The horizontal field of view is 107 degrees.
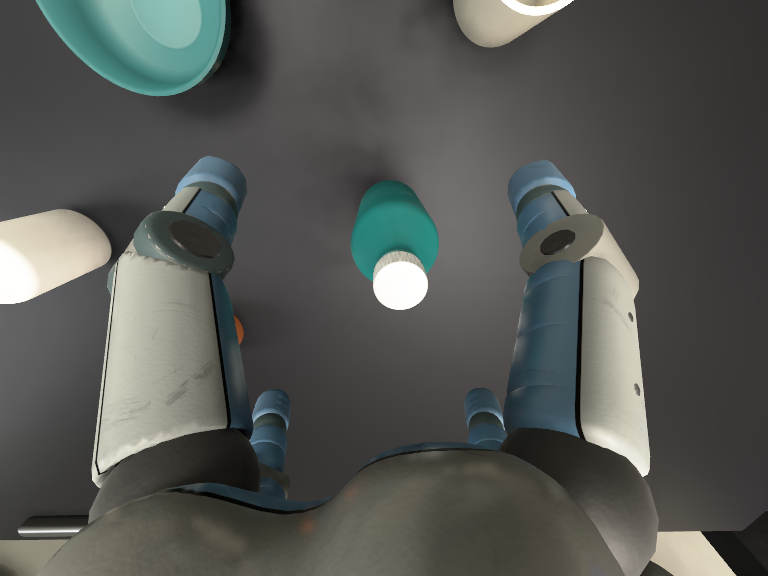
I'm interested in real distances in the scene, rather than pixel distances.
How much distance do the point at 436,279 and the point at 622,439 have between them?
313mm

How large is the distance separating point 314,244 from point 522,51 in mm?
267

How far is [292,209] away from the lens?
12.31 inches

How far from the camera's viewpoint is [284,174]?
29.6 cm

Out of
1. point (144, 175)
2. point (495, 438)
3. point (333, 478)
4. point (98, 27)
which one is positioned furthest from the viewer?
point (333, 478)

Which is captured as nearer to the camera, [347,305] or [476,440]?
[476,440]

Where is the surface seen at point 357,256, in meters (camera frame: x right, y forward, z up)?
(-0.019, 0.204, 0.022)

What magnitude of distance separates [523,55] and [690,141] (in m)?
0.20

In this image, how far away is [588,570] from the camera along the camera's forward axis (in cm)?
2.5

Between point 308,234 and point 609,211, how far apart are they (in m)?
0.34

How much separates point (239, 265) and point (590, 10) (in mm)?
413

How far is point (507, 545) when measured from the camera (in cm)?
2.5

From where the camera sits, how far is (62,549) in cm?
3.4

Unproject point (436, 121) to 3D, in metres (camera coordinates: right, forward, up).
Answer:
(0.050, 0.276, 0.160)

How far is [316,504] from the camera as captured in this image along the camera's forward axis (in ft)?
0.14

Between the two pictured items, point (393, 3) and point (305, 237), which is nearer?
point (393, 3)

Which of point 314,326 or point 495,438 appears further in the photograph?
point 314,326

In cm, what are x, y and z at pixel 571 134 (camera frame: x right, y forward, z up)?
(18.4, 28.3, 15.1)

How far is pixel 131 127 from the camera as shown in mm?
275

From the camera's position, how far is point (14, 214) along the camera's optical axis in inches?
12.23

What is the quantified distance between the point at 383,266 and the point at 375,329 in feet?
0.81

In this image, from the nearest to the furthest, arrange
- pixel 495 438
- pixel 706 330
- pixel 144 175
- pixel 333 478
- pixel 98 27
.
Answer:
pixel 495 438, pixel 98 27, pixel 144 175, pixel 706 330, pixel 333 478

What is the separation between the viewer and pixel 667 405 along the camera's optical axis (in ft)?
1.53
